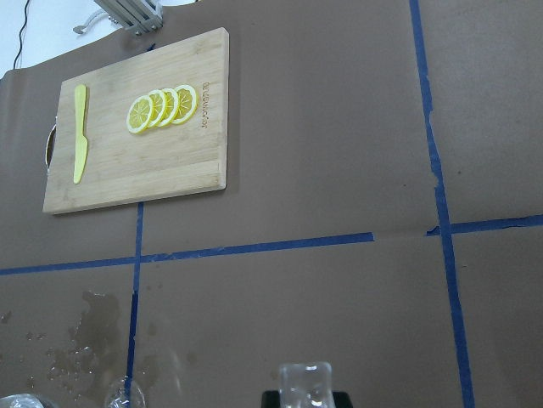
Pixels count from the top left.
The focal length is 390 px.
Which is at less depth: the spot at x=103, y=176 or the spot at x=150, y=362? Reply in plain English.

The spot at x=150, y=362 is closest.

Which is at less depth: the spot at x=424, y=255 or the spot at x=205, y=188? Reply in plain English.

The spot at x=424, y=255 is closest.

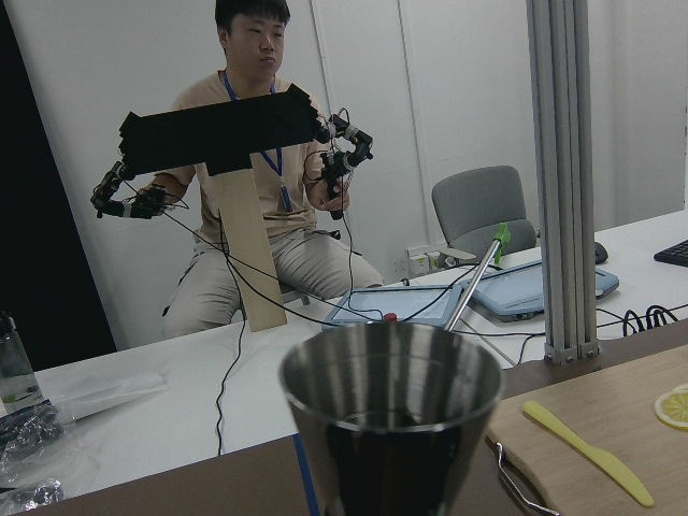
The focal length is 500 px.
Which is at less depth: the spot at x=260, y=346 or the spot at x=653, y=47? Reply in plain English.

The spot at x=260, y=346 is closest.

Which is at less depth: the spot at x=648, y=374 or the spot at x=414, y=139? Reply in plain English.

The spot at x=648, y=374 is closest.

